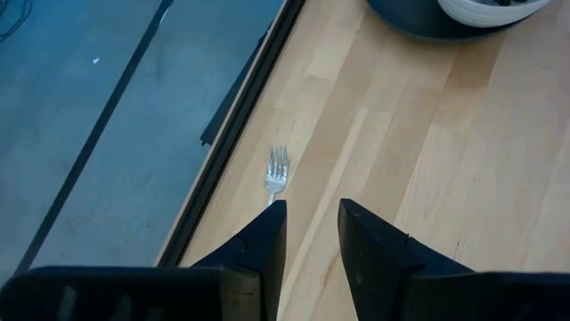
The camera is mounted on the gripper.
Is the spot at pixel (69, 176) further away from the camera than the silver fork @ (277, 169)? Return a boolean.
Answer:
true
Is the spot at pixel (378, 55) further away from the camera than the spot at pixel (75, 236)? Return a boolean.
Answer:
false
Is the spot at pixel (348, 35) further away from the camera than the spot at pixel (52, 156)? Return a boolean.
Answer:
false
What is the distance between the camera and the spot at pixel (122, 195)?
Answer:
1.39 metres
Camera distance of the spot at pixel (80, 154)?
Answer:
1.51 metres
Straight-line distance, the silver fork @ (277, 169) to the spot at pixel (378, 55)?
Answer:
0.22 metres
